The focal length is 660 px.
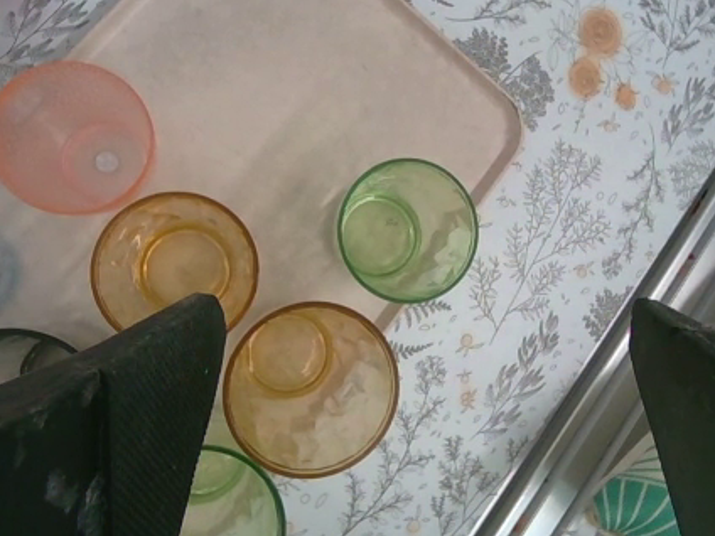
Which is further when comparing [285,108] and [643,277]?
[643,277]

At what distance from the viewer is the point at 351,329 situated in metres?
0.35

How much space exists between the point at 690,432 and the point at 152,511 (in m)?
0.09

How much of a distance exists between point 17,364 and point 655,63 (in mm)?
505

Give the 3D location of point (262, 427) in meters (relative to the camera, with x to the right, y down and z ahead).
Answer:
(-0.048, 0.081, 0.347)

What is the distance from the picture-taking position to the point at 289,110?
1.487ft

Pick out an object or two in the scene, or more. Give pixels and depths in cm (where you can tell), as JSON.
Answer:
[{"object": "floral cloth", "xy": [645, 24], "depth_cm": 50.8}, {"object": "amber glass", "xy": [176, 260]}, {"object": "green glass", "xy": [405, 231]}, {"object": "peach glass", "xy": [68, 135]}, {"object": "beige tray", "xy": [275, 24], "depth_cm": 45.1}]

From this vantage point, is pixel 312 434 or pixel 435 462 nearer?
pixel 312 434

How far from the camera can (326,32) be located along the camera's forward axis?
0.46m

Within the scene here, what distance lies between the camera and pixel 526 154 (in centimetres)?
48.9

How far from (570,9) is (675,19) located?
0.320 ft

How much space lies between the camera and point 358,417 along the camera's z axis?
1.165 ft

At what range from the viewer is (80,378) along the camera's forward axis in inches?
3.88

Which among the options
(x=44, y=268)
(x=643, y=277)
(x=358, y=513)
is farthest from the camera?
(x=643, y=277)

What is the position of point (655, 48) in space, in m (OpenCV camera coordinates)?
(0.244, -0.180, 0.510)

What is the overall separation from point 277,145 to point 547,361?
0.835 feet

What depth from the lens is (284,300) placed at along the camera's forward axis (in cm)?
45.4

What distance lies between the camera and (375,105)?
46.4 cm
